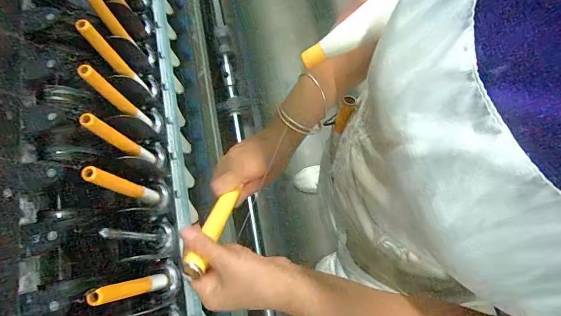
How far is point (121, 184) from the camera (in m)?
0.484
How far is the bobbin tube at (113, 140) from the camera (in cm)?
51.2
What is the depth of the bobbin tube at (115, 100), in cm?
53.9
